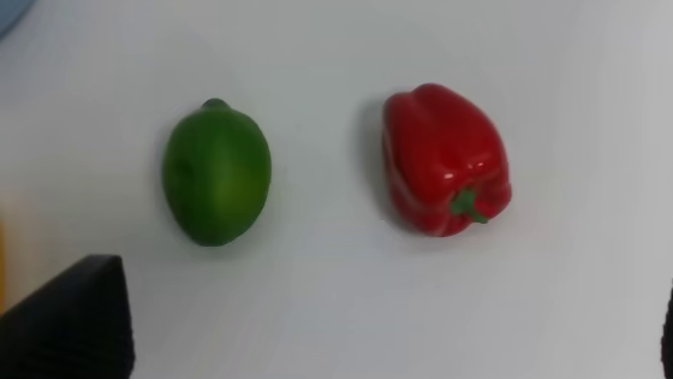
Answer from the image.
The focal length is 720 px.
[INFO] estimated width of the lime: 68 mm
